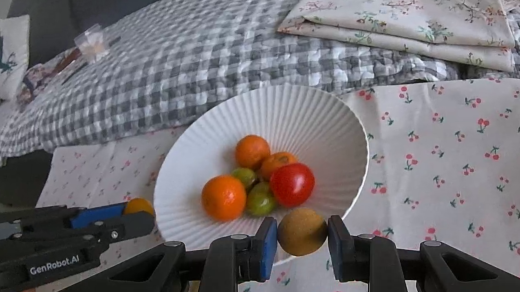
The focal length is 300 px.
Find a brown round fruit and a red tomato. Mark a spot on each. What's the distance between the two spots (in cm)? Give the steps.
Brown round fruit: pixel (302, 232), depth: about 12.7 cm
Red tomato: pixel (292, 185), depth: about 24.7 cm
Offset across the image: about 1.1 cm
Depth offset = 24.7 - 12.7 = 12.0 cm
Distance = sqrt(offset across the image^2 + depth offset^2) = sqrt(1.1^2 + 12.0^2) = 12.1 cm
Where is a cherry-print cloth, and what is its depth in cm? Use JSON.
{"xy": [466, 162], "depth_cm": 25.6}
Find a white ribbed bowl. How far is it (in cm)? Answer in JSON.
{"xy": [303, 117], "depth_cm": 32.0}
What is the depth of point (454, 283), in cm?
6.3
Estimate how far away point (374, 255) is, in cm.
8.4
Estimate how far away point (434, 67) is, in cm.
31.4
